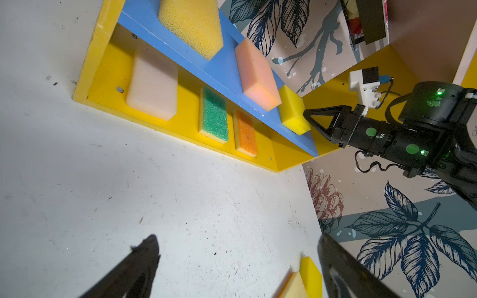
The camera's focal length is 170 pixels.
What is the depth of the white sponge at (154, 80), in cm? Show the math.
Physical size ≈ 7.3 cm
Edge pixels: (132, 76), (177, 85)
Apparent size = sqrt((177 - 132)^2 + (85 - 76)^2) = 46 px
Depth = focal length * physical size / apparent size = 170 * 7.3 / 46 = 27.0 cm
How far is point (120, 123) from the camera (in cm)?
24.8
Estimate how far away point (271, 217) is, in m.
0.44
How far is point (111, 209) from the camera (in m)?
0.20
